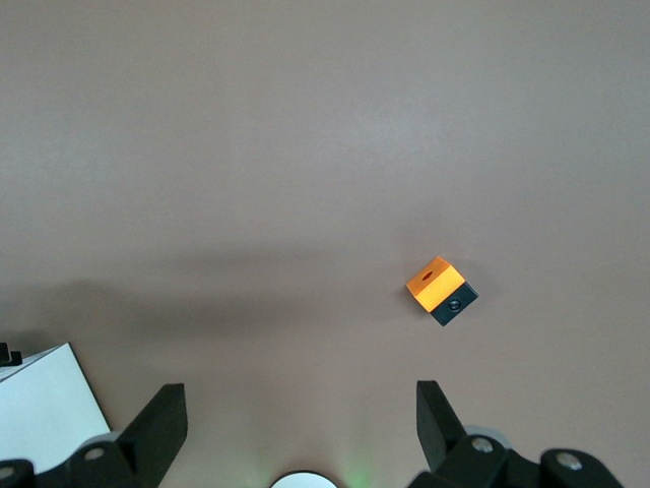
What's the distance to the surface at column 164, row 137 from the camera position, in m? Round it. Maybe 0.62 m.
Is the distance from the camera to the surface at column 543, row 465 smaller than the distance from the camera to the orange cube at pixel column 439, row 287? yes
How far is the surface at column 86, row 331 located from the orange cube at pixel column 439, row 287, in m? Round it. approx 0.59 m
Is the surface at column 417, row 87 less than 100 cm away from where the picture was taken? yes
